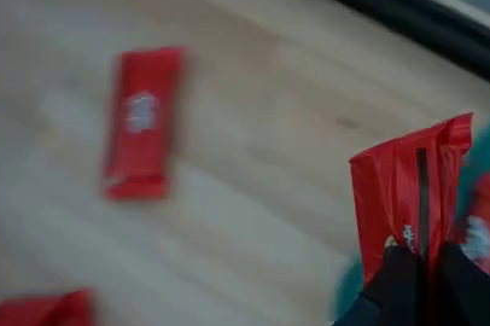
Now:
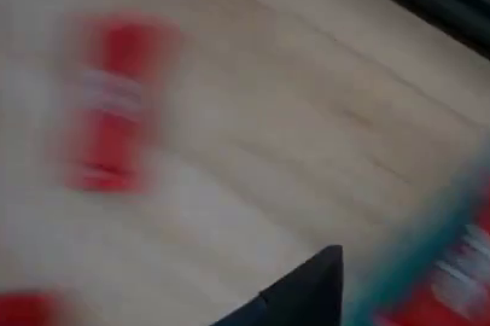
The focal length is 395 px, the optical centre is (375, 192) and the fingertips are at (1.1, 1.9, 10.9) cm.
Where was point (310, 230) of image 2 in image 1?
[316, 226]
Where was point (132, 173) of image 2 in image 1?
[158, 179]
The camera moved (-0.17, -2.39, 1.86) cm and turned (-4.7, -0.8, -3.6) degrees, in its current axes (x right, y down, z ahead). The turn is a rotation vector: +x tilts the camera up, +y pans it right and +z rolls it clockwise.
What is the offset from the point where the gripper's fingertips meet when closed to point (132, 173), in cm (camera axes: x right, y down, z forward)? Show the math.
Same point in image 1: (158, 179)
Lens distortion: small
Corrected for the turn = (158, 179) rotated by (4.7, 0.8, 3.6) degrees = (166, 133)
Shift in y = 133 − 173 = -40 px
Pixels from centre = 133 − 192 = -59 px
Depth = (focal length × move down − pixels from centre × move ahead) / shift = (395 × (-2.39) − (-59) × 1.86) / (-40) = (-944.05 − (-109.74)) / (-40) = -834.31 / (-40) = 20.9 cm
Right of the camera = (x − centre x) × depth / focal length = (132 − 375) × 20.9 / 395 = -12.9 cm
Down from the camera = (y − centre y) × depth / focal length = (173 − 192) × 20.9 / 395 = -1.0 cm
Offset = (right, down, depth) − fingertips = (-12.9, -1.0, 20.9) − (1.1, 1.9, 10.9) = (-14.0, -2.9, 10.0) cm
Between the fingers? no
